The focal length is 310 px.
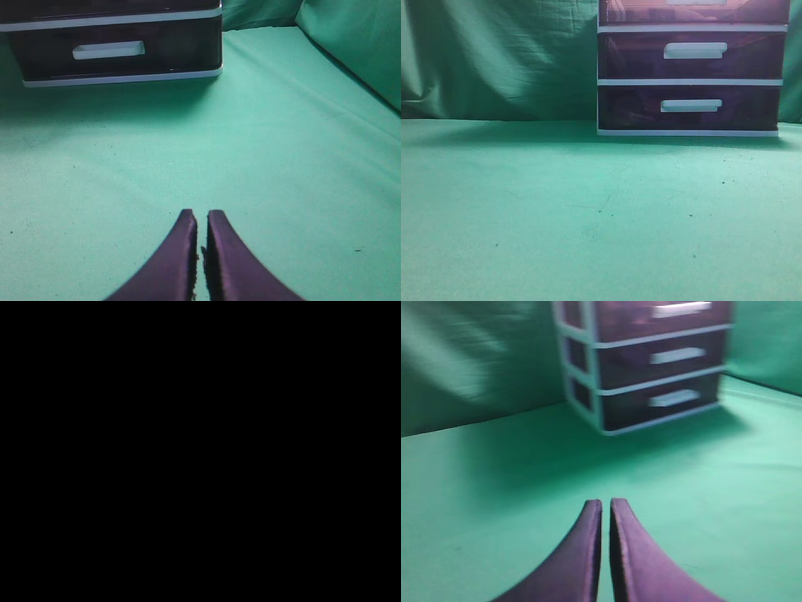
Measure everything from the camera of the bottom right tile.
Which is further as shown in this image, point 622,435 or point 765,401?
point 765,401

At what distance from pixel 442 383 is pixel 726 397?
2.309ft

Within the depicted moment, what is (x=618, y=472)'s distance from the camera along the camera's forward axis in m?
0.549

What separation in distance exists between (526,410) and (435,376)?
0.708ft

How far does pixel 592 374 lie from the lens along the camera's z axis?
0.632 m

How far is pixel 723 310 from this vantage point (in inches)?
26.18

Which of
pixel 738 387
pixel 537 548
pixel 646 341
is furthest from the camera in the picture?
pixel 738 387

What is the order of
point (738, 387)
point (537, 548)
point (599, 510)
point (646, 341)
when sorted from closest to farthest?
point (599, 510) → point (537, 548) → point (646, 341) → point (738, 387)

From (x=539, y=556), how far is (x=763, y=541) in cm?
29.0

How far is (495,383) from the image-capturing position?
0.739 metres

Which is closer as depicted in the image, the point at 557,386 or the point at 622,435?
the point at 622,435

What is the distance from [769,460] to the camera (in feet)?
1.845

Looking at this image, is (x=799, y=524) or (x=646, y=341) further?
(x=646, y=341)

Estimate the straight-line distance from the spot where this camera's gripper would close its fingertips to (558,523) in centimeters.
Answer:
34.3

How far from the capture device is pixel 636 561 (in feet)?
0.250

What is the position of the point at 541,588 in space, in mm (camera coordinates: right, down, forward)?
(-12, 31, 65)

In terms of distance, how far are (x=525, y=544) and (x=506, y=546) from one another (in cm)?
2.4

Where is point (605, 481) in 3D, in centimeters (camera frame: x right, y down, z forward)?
(0.7, 6.9, 52.9)

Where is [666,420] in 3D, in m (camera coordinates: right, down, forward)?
(0.151, -0.048, 0.719)

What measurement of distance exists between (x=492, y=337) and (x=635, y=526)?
705 mm

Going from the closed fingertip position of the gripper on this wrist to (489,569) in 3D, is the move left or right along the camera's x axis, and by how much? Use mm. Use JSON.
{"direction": "left", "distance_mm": 140}

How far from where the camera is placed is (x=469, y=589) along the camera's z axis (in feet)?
1.178

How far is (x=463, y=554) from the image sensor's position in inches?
15.92

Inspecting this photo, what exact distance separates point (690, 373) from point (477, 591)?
57.8 centimetres

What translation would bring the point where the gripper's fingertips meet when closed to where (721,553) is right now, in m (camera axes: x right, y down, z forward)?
(0.147, 0.108, 0.267)

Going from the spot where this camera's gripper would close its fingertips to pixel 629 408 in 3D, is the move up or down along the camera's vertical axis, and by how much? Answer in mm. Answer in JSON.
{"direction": "up", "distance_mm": 102}

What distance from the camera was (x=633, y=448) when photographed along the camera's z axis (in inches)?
24.39
